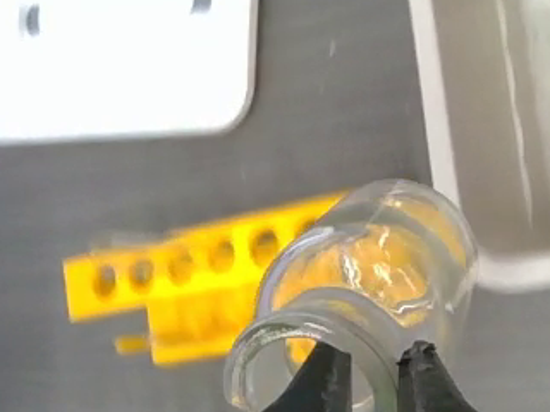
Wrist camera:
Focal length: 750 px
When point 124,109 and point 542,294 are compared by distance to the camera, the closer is point 542,294.
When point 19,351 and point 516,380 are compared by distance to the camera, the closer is point 516,380.
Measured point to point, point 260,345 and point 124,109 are 0.51 m apart.
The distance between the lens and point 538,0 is 0.45 m.
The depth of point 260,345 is 0.14 m.
